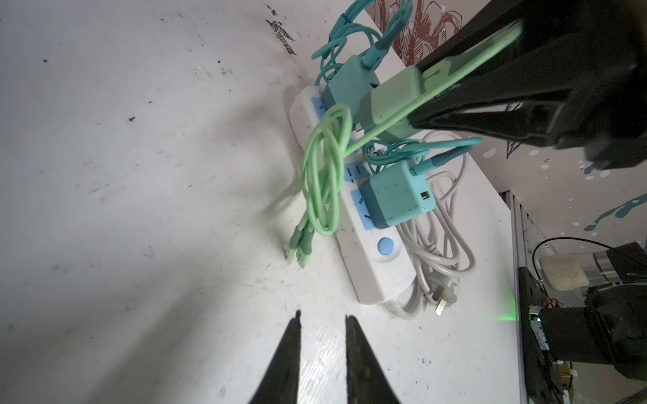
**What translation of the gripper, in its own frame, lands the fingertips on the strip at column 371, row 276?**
right 38 mm / down 40 mm / forward 67 mm

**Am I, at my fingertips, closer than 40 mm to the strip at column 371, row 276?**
no

